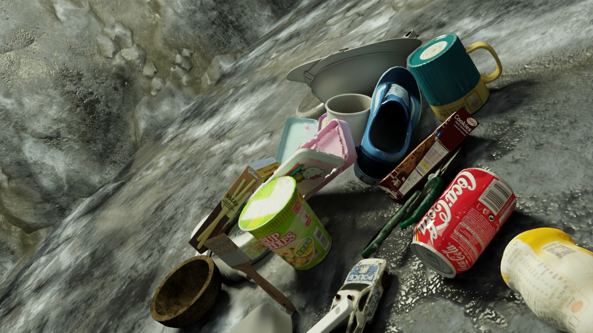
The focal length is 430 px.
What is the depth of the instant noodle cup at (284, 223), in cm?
59.2
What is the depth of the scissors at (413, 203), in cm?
52.8
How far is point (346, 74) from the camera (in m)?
0.985
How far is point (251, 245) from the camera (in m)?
0.693
